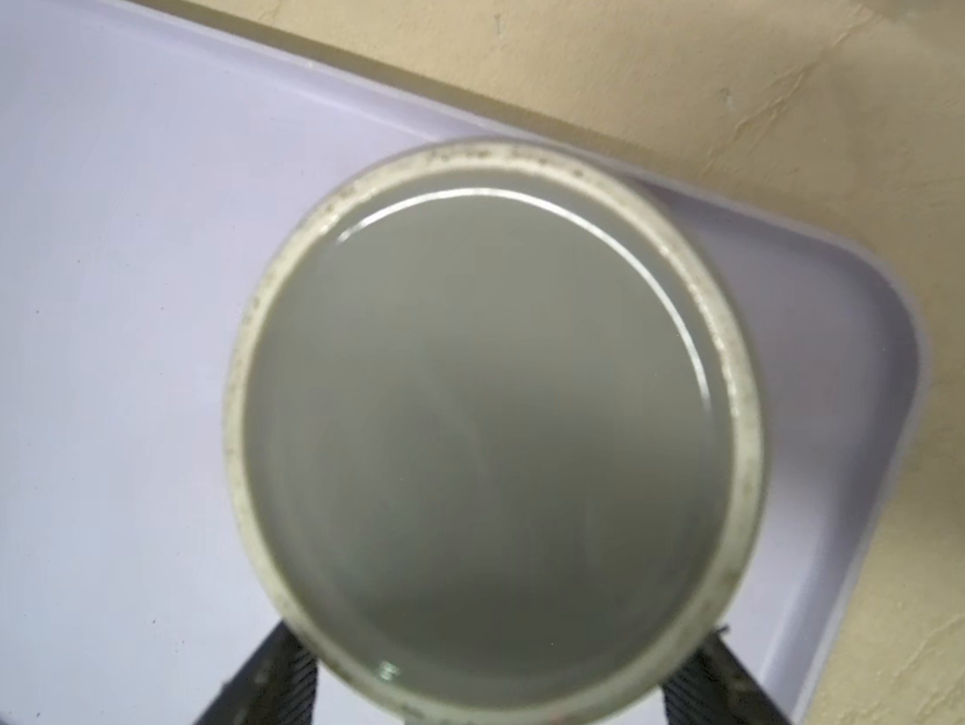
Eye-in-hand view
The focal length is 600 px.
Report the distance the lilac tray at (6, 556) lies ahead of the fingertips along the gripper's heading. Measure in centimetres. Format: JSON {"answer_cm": 11.1}
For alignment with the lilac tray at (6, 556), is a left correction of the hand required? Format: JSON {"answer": true}
